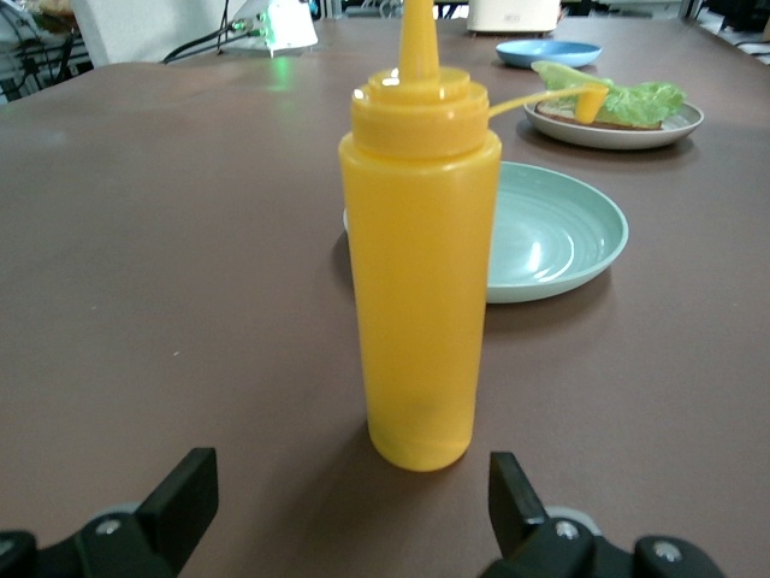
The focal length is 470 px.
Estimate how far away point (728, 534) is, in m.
0.17
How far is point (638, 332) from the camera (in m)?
0.26
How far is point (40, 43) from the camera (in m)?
1.35
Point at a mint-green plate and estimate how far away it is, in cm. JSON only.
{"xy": [560, 234], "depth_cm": 34.1}
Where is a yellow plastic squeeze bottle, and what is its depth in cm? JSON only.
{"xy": [421, 151], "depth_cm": 11.4}
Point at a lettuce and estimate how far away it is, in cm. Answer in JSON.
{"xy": [643, 105], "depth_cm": 51.5}
